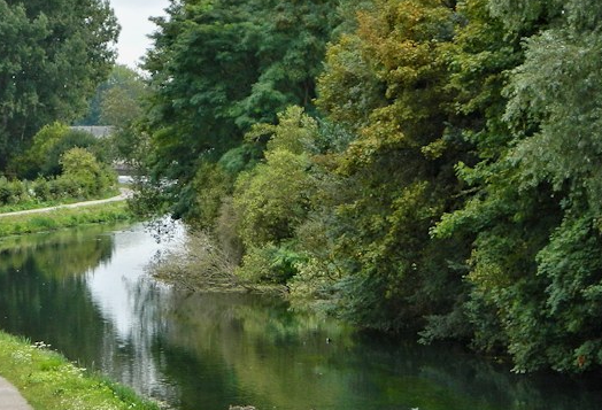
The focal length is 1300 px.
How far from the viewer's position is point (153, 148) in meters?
55.7

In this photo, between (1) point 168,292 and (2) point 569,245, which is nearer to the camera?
(2) point 569,245

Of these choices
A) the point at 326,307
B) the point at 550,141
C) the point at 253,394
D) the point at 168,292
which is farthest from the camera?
the point at 168,292

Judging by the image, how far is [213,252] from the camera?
45.7 m

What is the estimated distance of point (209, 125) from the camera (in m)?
52.6

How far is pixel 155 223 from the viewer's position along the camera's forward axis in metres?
61.2

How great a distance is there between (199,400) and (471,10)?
1023 cm

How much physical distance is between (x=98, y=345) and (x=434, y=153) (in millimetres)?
9506

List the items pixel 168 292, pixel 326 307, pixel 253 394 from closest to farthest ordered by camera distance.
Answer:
pixel 253 394
pixel 326 307
pixel 168 292

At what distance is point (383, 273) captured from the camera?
31515 mm

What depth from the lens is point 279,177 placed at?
139 ft

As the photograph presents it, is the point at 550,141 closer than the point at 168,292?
Yes

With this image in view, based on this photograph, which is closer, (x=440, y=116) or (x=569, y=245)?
(x=569, y=245)

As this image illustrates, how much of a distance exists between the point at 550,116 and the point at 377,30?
32.4 feet

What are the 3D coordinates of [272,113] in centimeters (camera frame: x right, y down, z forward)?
(-107, -347, 4926)

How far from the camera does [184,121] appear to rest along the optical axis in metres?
52.9

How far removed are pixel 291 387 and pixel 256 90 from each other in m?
24.1

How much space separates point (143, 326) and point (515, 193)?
13.2 metres

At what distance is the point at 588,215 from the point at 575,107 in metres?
3.40

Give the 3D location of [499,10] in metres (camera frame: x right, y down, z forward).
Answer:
(3.63, -3.56, 24.08)

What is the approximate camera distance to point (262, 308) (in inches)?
1563

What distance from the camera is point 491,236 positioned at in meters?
27.1

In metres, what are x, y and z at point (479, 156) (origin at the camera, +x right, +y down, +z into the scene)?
(3.79, -1.03, 28.00)
